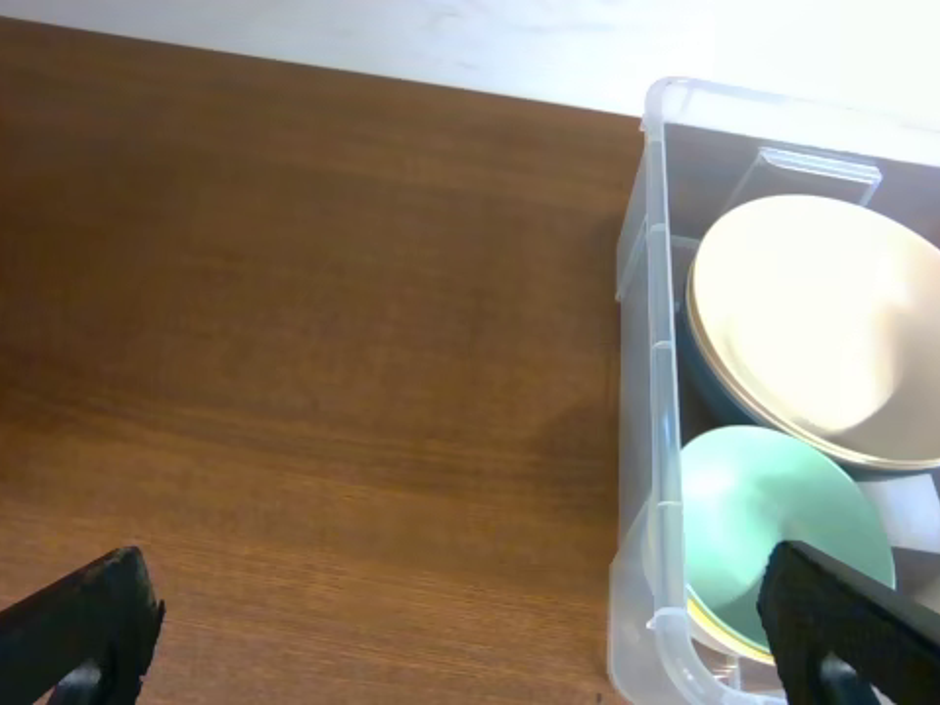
Input: How far do the fingertips need to slide left or right to match up with the darker bowl seen at x=698, y=382 in inches? A rough figure will do.
Output: right: 6 inches
Input: Tell me how much farther the gripper must advance to line up with the darker bowl seen at x=698, y=382. In inches, please. A rough figure will do.
Output: 11 inches
